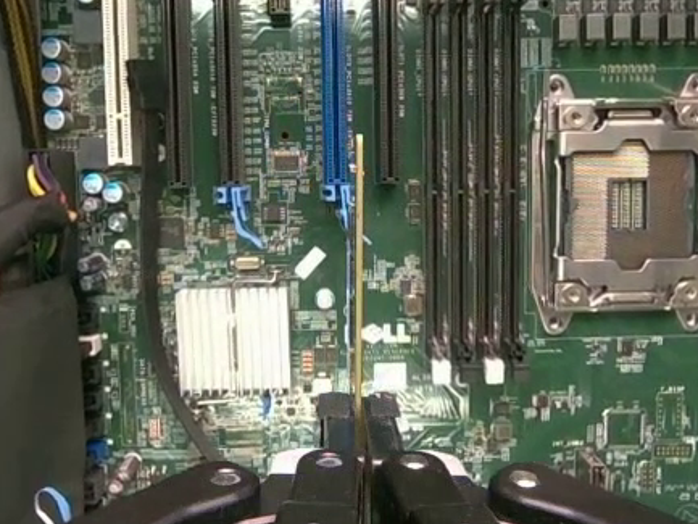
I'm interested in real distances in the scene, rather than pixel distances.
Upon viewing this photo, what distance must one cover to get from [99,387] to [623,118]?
23.5 cm

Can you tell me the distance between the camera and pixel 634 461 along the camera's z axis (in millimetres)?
274

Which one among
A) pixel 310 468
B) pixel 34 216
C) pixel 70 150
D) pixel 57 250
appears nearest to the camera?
pixel 310 468

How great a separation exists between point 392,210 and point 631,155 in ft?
0.315

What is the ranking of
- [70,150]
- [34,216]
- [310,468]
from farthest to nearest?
[70,150], [34,216], [310,468]

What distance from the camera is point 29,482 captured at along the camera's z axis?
191 millimetres

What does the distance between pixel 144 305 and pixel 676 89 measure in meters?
0.227

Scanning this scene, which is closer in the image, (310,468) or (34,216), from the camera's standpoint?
(310,468)

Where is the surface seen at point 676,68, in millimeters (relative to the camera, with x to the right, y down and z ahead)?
(129, -77, 252)

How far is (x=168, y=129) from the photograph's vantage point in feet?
0.771

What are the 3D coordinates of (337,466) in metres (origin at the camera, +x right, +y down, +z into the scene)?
(-0.002, 0.035, 0.112)

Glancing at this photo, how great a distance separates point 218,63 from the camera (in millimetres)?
239

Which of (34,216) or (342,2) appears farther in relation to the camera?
(342,2)

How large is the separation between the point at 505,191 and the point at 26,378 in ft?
0.600

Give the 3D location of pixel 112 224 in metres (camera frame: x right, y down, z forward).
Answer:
(-0.094, -0.015, 0.247)

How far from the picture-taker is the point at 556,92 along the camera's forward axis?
9.85 inches

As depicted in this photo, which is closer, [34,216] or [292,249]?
[34,216]

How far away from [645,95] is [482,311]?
10.7 centimetres

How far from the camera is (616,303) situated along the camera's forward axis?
0.849ft

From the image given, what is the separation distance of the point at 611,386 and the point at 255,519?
20.9 centimetres

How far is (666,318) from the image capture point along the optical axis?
26.6 centimetres

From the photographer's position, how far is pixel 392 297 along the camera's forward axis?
25.9 cm

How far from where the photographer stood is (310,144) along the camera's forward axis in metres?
0.249
